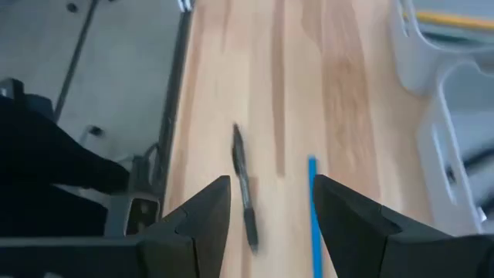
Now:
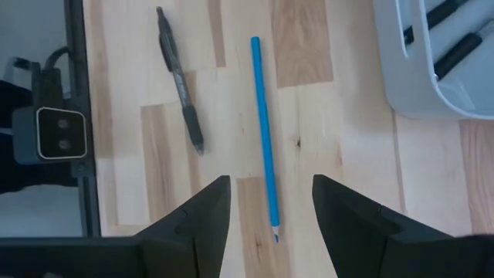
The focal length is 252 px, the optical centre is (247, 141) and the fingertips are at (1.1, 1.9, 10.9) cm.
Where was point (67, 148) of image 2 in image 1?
[141, 229]
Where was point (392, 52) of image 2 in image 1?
[437, 187]
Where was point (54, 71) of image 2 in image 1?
[147, 161]
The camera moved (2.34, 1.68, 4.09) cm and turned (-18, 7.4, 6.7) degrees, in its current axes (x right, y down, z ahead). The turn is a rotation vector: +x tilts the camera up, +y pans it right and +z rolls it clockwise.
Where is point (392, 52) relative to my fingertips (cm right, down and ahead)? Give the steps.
Same point in image 1: (437, 187)
Lens distortion: small
Without the rotation = (437, 187) rotated by (18, -7.4, -6.7) degrees = (390, 88)
Disparity in y = 88 - 52 = 36 px
Pixels from centre = 88 - 141 = -53 px
Depth = (focal length * move down - pixels from centre * move ahead) / disparity = (252 * 1.68 - (-53) * 4.09) / 36 = (423.36 - (-216.77)) / 36 = 640.13 / 36 = 17.8 cm
Right of the camera: about 10.4 cm
Down from the camera: about -6.3 cm
Offset = (right, down, depth) - fingertips = (10.4, -6.3, 17.8) - (1.1, 1.9, 10.9) = (9.3, -8.2, 6.9) cm
Between the fingers? no
